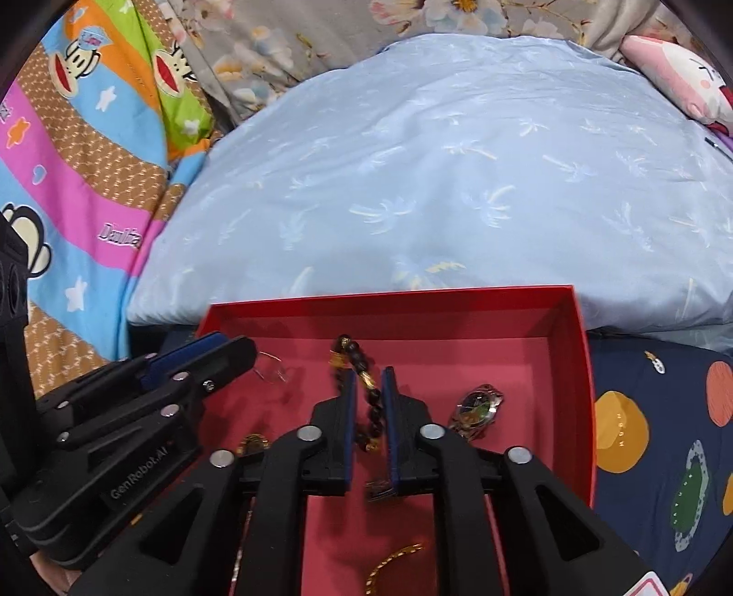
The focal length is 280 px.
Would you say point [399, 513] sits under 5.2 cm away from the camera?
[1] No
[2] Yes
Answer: 1
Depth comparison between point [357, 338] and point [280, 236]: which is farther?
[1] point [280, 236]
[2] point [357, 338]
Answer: 1
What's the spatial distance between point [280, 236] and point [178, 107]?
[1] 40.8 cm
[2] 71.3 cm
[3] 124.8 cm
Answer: 2
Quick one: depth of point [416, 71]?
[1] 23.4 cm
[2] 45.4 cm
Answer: 2
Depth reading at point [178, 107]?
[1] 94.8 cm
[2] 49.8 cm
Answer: 2
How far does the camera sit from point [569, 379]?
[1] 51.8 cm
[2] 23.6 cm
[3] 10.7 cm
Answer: 3
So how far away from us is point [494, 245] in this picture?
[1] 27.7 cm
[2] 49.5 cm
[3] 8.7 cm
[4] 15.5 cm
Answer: 4
